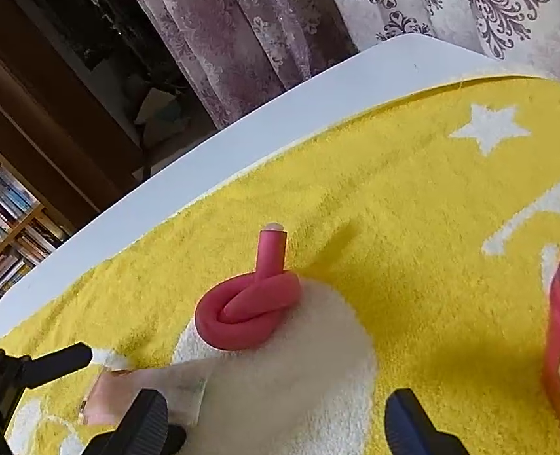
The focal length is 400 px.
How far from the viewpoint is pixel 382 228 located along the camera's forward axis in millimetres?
229

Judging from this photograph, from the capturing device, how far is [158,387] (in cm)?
21.8

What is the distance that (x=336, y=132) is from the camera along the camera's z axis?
1.102 feet

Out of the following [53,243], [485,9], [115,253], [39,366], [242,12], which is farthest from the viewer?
[53,243]

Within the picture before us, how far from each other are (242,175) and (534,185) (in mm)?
247

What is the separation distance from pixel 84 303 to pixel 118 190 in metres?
1.388

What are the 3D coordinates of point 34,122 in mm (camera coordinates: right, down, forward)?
(-944, -449, 1326)

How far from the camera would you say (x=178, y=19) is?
1.849 feet

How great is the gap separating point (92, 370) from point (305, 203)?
206 mm

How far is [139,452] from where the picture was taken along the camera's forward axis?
0.085m

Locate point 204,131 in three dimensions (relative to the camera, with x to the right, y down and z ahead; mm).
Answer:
(-473, -618, 2471)

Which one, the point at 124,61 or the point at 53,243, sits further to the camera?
the point at 124,61

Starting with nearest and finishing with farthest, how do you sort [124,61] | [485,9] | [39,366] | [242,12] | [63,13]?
1. [39,366]
2. [485,9]
3. [242,12]
4. [63,13]
5. [124,61]

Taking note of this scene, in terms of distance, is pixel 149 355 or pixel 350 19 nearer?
pixel 149 355

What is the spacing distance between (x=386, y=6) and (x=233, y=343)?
0.544 meters

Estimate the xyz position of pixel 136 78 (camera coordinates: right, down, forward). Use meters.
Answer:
(-1.270, -1.390, 3.314)

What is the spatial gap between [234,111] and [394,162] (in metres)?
0.455

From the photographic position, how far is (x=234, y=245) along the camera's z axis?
0.959 feet

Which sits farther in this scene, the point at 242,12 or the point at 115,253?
the point at 242,12

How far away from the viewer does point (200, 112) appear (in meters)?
2.768

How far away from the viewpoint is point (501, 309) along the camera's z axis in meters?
0.156

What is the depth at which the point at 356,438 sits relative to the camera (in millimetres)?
147

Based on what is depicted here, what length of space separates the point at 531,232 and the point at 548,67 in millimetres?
190
